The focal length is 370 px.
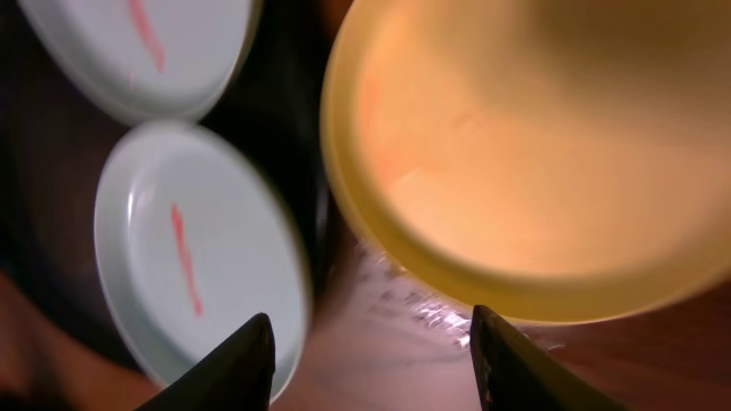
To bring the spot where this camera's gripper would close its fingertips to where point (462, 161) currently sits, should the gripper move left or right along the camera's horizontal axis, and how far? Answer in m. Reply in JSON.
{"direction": "right", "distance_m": 0.047}

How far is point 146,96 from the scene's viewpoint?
0.758 feet

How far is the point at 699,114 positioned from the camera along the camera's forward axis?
5.52 inches

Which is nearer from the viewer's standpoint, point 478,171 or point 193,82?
point 478,171

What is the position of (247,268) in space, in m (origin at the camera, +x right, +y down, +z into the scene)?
(-0.075, 0.042, 0.242)

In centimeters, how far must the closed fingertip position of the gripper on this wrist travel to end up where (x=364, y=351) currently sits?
15.0

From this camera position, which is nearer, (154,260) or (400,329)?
(400,329)

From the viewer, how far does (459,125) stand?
6.68 inches

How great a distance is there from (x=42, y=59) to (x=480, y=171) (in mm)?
300

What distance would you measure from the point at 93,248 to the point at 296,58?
239mm

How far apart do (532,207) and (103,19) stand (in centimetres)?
26.4

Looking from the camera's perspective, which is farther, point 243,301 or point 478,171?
point 243,301

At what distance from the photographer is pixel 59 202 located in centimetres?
29.3

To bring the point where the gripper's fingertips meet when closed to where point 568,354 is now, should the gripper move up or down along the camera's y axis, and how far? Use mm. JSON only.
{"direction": "down", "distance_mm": 43}

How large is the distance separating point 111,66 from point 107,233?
0.120 m

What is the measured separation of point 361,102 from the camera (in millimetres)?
181

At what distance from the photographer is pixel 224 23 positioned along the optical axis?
0.194 metres

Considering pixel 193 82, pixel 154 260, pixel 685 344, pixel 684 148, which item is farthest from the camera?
pixel 154 260

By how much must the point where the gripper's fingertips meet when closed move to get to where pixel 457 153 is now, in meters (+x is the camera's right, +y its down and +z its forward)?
(0.045, -0.059, 0.079)

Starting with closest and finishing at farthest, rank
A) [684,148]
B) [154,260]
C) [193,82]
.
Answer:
[684,148] → [193,82] → [154,260]

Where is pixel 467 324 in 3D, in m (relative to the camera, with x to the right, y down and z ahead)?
(0.058, 0.067, 0.204)

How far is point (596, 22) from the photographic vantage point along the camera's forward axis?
146 mm

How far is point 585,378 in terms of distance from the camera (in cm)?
19.0

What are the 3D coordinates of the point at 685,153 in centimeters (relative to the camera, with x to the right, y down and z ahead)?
(12.5, -2.0, 14.2)

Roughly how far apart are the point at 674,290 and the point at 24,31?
1.337 feet

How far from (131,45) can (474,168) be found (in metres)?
0.214

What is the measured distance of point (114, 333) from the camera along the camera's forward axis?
322 millimetres
